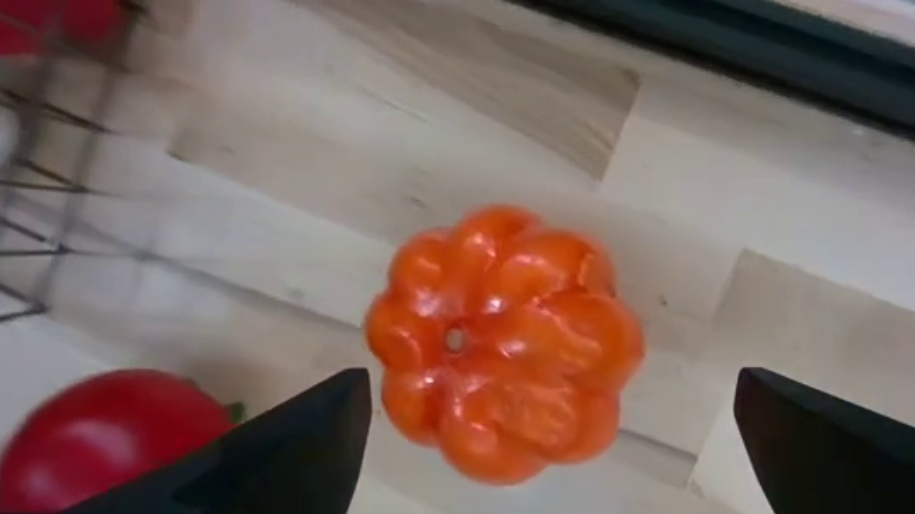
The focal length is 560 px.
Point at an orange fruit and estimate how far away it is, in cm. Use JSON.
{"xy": [504, 342], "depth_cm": 14.1}
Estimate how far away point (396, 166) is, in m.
0.207
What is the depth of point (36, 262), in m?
0.225
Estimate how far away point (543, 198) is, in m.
0.201
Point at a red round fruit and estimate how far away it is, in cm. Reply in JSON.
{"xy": [98, 439], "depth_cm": 16.5}
